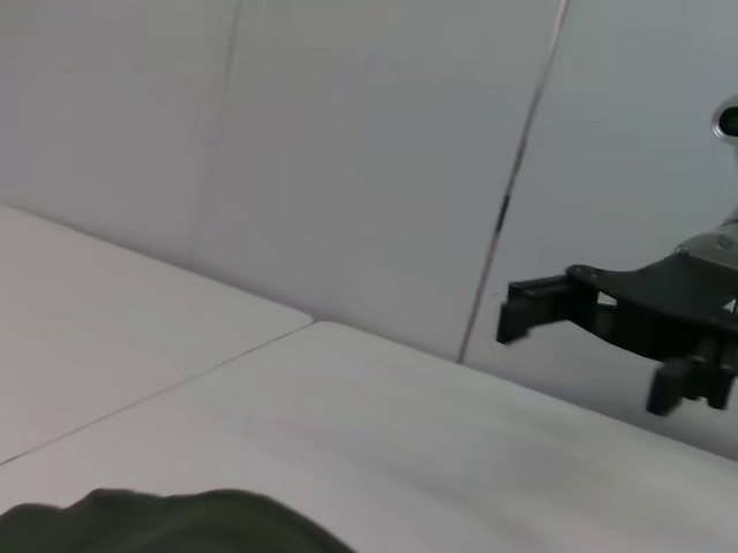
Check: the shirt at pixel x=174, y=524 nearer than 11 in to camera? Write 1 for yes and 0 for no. 0
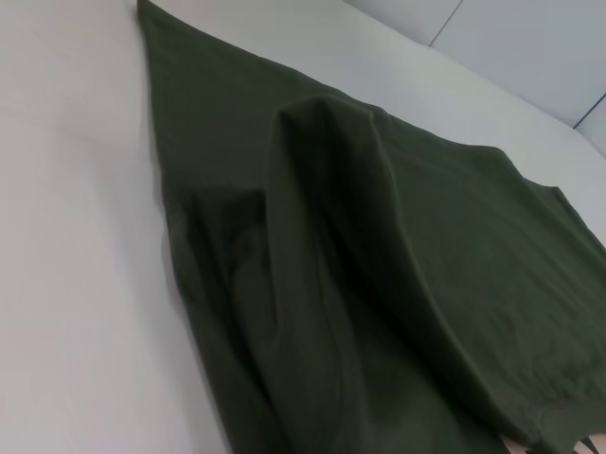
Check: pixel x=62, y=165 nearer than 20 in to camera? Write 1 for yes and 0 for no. 1
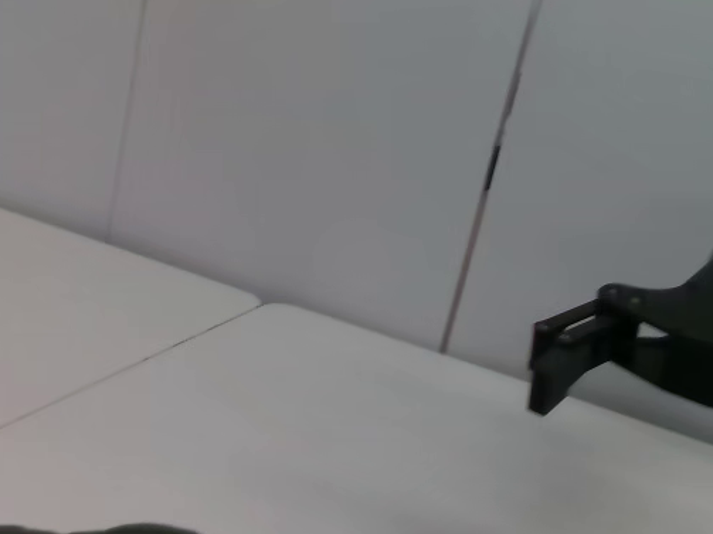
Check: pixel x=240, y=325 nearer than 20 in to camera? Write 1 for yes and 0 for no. 0
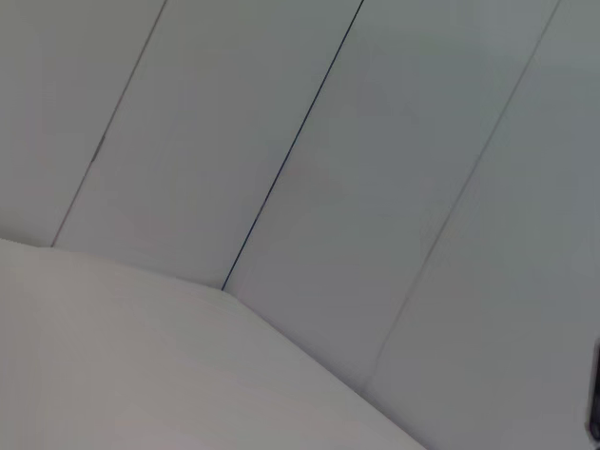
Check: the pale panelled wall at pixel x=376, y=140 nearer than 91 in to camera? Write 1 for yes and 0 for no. 1
